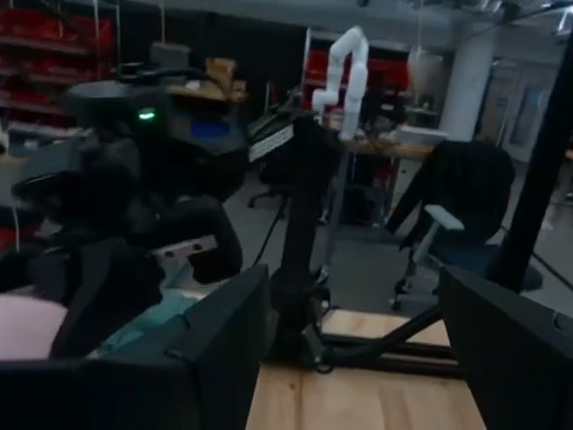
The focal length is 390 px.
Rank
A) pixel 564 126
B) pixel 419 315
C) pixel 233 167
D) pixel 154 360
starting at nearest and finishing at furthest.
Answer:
1. pixel 154 360
2. pixel 233 167
3. pixel 564 126
4. pixel 419 315

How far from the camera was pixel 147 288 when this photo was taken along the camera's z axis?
0.878 ft

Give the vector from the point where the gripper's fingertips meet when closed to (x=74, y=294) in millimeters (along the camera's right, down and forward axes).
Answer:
(-150, 29, 141)

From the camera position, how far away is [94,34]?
4399mm

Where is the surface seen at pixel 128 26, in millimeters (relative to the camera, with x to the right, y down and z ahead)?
(-1787, -2140, 4556)

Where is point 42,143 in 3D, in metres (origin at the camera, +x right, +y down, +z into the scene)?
(-1.203, -0.352, 2.013)

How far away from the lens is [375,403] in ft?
2.097

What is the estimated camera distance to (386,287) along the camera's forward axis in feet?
8.409

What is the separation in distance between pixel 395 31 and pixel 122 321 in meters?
5.068

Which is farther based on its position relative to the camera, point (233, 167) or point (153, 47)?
point (153, 47)

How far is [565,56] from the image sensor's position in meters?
0.527

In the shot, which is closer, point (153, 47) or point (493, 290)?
point (493, 290)

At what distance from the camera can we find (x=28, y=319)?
22.5 centimetres

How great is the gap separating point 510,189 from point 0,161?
2.696 metres

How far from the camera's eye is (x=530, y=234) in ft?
2.019

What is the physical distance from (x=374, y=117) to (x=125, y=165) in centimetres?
270.0

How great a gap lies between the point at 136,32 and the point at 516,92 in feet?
14.906

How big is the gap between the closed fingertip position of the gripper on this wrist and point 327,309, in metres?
0.789

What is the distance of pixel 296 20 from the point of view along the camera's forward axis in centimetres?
455.2

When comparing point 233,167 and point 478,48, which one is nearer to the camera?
point 233,167

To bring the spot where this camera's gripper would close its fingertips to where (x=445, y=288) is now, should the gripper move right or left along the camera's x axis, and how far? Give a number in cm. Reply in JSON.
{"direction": "right", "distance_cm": 2.3}

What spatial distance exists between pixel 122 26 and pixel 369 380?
16.367 ft

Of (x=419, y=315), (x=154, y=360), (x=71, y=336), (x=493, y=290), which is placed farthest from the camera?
(x=419, y=315)

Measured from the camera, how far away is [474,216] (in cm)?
207.0

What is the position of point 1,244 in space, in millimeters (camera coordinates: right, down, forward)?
(-1704, 177, 2458)

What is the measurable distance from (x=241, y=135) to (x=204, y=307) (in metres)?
0.389

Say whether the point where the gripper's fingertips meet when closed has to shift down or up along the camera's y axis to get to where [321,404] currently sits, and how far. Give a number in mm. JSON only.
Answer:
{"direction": "down", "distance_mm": 292}
